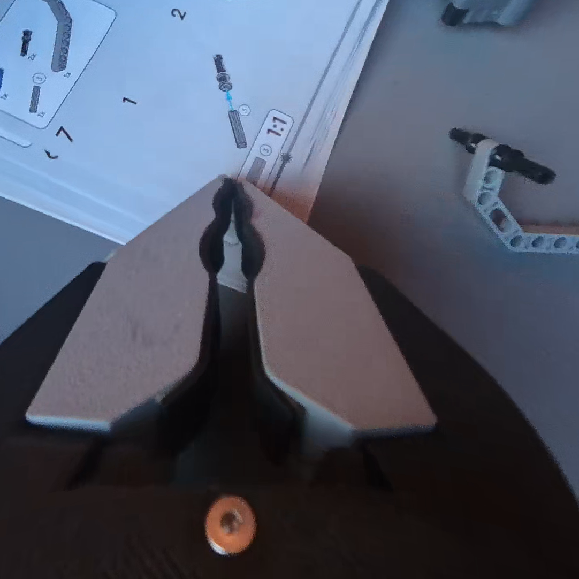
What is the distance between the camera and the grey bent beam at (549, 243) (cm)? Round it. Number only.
17
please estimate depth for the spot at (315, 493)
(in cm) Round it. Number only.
6
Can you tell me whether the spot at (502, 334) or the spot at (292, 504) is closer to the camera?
spot at (292, 504)
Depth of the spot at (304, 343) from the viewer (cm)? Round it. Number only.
8
